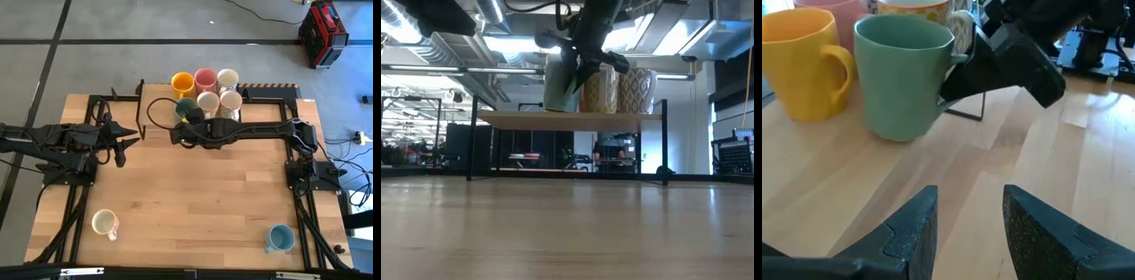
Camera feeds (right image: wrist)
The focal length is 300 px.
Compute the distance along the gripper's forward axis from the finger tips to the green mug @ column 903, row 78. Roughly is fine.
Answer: approximately 16 cm
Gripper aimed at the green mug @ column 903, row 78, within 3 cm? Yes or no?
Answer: no
